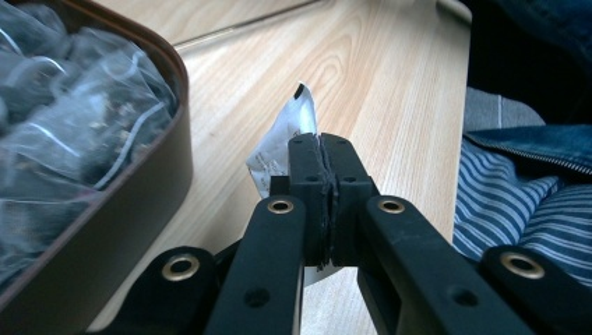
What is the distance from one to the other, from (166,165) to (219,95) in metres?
0.098

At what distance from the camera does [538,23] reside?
295mm

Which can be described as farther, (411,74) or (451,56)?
(451,56)

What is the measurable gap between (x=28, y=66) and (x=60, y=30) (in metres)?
0.030

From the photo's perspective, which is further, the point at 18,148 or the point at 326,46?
the point at 326,46

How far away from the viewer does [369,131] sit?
0.219 metres

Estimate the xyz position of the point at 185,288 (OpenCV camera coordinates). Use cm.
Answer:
(-2.1, 2.2, 5.6)

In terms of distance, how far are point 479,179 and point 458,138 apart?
1.52 inches

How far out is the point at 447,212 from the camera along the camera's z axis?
0.647 feet

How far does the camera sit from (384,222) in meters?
0.072

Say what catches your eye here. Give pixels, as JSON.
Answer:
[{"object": "sachet", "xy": [285, 144]}]

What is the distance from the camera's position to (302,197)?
3.37 inches

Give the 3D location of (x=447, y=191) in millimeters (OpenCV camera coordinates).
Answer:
(104, 17, 207)

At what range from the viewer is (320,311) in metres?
0.146

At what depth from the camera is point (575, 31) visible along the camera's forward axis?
276mm

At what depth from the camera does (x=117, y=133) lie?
4.35 inches

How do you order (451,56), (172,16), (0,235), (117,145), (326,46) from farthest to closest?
1. (451,56)
2. (326,46)
3. (172,16)
4. (117,145)
5. (0,235)

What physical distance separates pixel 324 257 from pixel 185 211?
0.094 m
